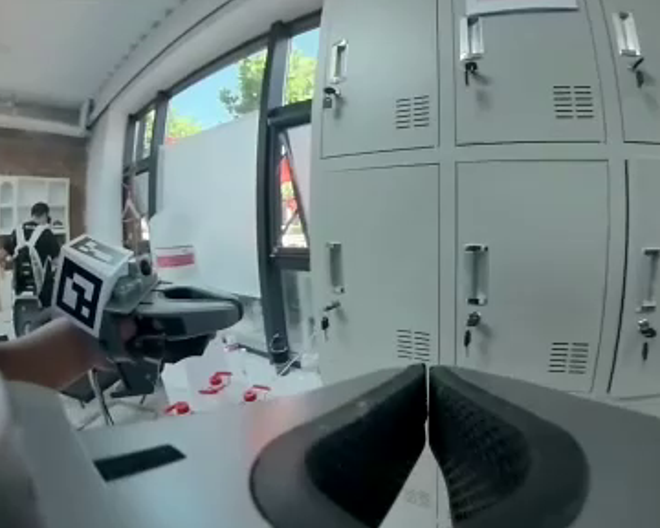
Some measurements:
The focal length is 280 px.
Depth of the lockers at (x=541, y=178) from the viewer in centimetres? 35.5
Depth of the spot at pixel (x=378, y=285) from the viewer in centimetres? 56.9
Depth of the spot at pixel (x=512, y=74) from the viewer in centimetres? 34.6
